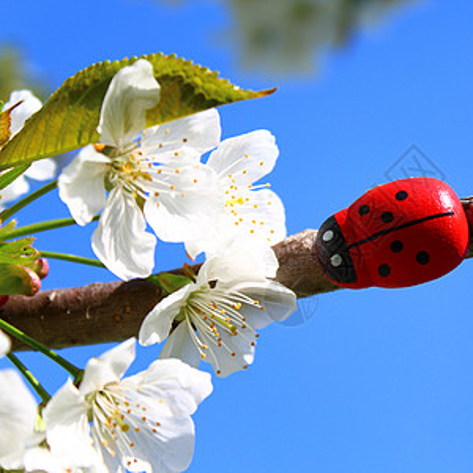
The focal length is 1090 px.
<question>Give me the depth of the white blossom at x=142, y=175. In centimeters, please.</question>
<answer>Close to 15.9 cm.</answer>
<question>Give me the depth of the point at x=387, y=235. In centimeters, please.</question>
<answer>Close to 16.8 cm.</answer>
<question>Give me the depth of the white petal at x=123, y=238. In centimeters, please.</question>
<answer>Close to 15.8 cm.</answer>
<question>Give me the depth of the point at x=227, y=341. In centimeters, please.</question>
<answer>Close to 17.0 cm.</answer>
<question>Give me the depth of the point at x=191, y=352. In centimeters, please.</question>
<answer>Close to 16.7 cm.</answer>
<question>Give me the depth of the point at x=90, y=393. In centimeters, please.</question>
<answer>Close to 15.4 cm.</answer>
